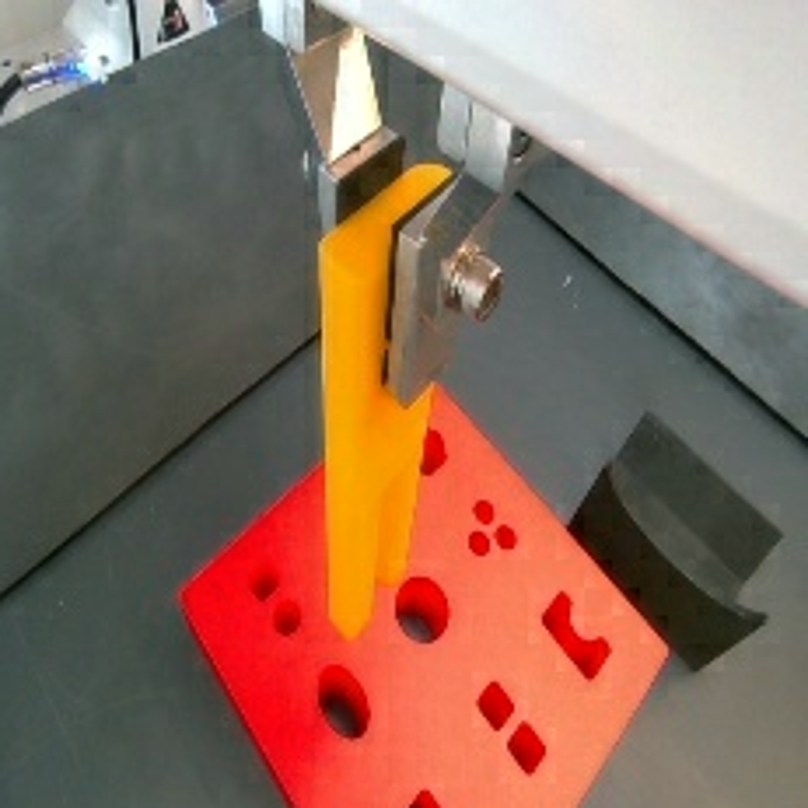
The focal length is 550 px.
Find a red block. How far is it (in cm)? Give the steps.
Location: (442, 746)
Edges: (287, 792), (574, 547)
Size in pixels = √((574 - 287)² + (792 - 547)²) = 377 px
Physical size ≈ 22.5 cm
Depth = focal length × physical size / size in pixels = 550 × 22.5 / 377 = 32.8 cm
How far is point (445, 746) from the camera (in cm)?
32.0
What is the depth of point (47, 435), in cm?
39.4
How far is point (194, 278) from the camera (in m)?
0.441
